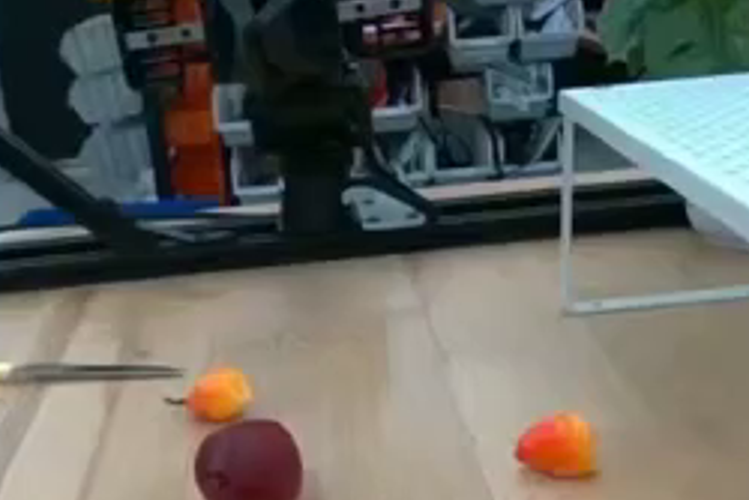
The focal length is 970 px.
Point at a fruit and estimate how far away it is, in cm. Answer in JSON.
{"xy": [250, 471], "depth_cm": 41.2}
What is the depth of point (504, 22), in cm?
228.5
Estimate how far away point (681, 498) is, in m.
0.420
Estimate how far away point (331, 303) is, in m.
0.667
